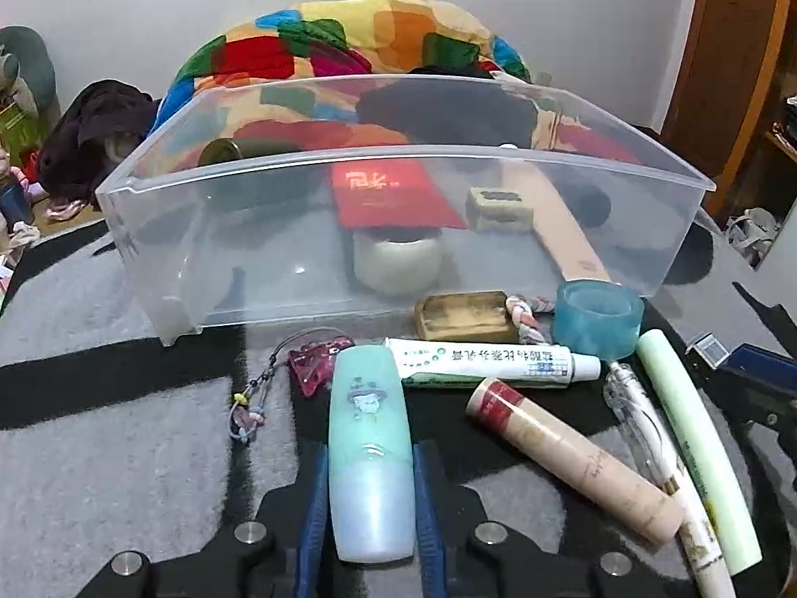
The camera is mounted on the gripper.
[request] Would you mind estimating how wide the bottle is?
A. 50 mm B. 24 mm
[reply] B.
[request] Tell me the distance from the viewpoint to the long tube at (x=703, y=448).
A. 109 mm B. 73 mm C. 164 mm
[reply] A.
[request] How far away does the small tin sit from the point where this was shot?
A. 160 mm B. 113 mm C. 226 mm D. 320 mm
[reply] A.
